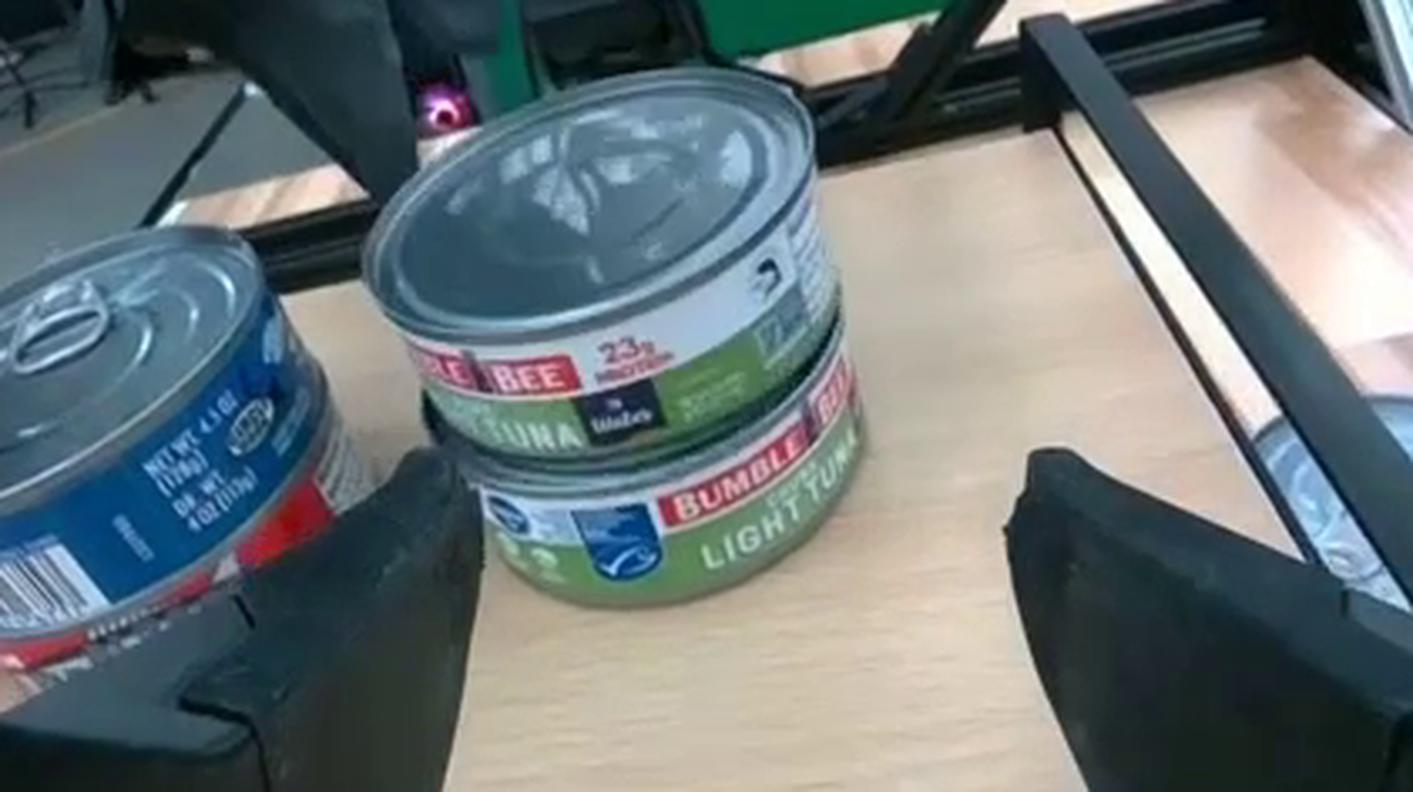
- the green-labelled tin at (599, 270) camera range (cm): 18
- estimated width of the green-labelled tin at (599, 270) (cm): 7
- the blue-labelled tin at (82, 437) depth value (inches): 7
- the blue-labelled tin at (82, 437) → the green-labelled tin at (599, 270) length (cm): 9
